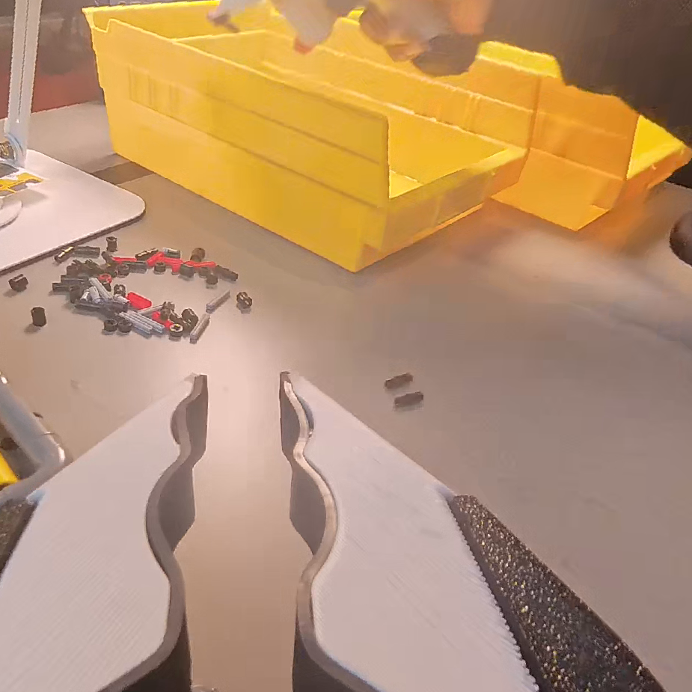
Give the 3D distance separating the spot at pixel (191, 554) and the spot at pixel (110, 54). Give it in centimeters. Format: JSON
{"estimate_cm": 41.6}
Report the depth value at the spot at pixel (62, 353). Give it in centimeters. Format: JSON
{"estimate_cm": 30.3}
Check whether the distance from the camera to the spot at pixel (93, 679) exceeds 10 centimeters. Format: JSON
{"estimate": false}
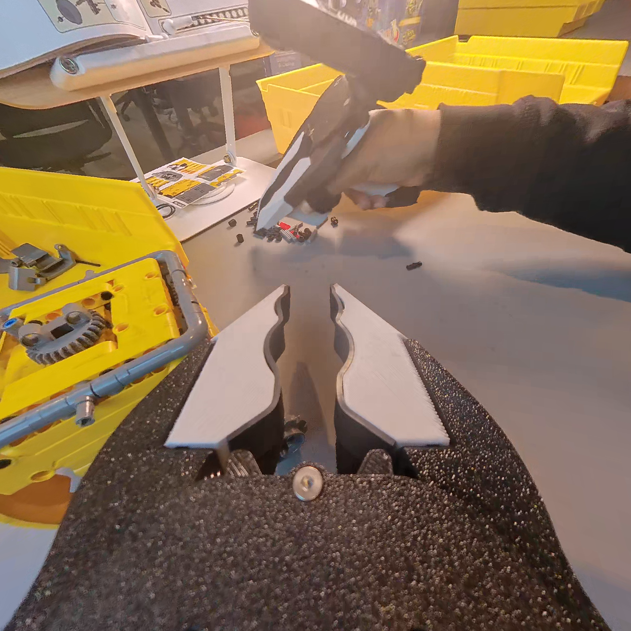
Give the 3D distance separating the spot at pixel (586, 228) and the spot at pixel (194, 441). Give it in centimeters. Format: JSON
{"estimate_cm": 32.3}
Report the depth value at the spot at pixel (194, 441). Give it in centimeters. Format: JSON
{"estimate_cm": 6.3}
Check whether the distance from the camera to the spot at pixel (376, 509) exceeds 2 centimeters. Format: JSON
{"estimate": true}
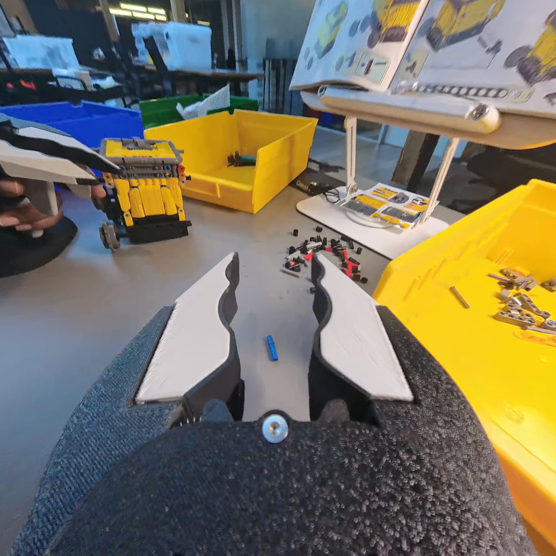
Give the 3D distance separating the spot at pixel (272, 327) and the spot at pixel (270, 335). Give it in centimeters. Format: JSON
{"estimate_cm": 1.0}
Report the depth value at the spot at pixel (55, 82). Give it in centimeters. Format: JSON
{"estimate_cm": 155.1}
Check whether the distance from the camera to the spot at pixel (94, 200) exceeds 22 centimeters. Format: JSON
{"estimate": true}
